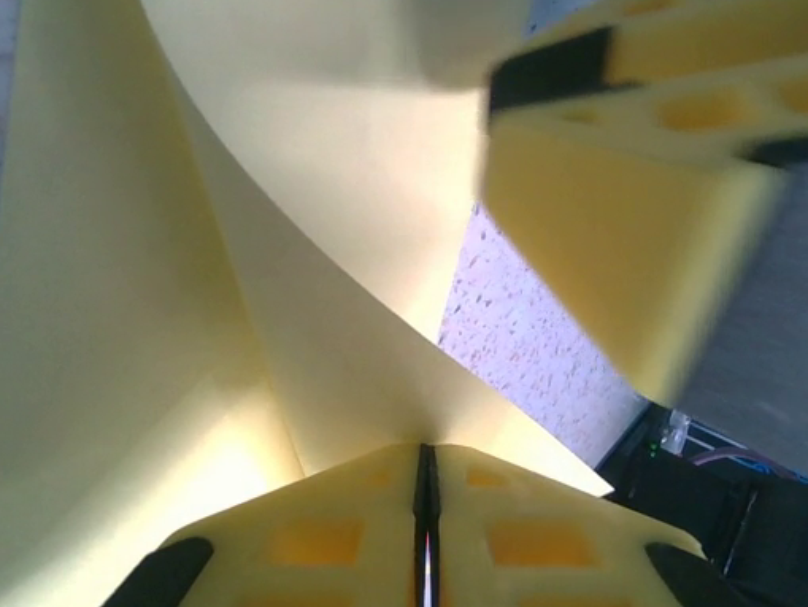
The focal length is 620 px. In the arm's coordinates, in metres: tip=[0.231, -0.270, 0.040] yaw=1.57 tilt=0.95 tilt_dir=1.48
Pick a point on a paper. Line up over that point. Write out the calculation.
Paper: pixel (153, 396)
Going straight down, the gripper lands at: (342, 424)
Error right in the picture ≈ -0.022 m
Error up in the picture ≈ 0.016 m
Picture right, in the arm's axes = (cos(yaw), sin(yaw)) = (cos(1.57), sin(1.57)) = (0.001, 1.000)
Picture up, in the arm's axes = (-sin(yaw), cos(yaw)) = (-1.000, 0.001)
Move = error right · picture right + error up · picture up = -0.022 · (0.001, 1.000) + 0.016 · (-1.000, 0.001) = (-0.016, -0.022) m
New position = tip + move = (0.231, -0.270) + (-0.016, -0.022) = (0.215, -0.292) m
Distance to move = √((-0.016)² + (-0.022)²) = 0.027 m
Lined up to begin with (within 0.02 m)? 0.027 ≥ 0.02, so no
